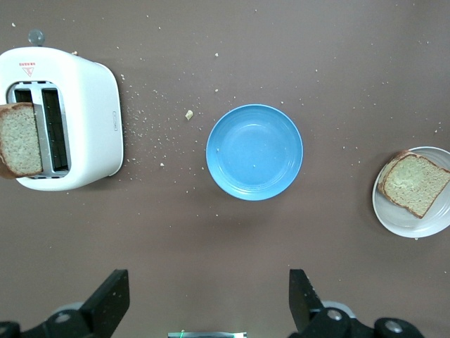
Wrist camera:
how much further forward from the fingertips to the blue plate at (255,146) 41.6cm along the approach axis.
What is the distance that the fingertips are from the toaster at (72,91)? My estimate: 38.2cm.
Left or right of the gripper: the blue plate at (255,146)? Right, I think.
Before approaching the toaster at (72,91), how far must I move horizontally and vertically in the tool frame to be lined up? Go 22.6cm to the left and 16.3cm up.
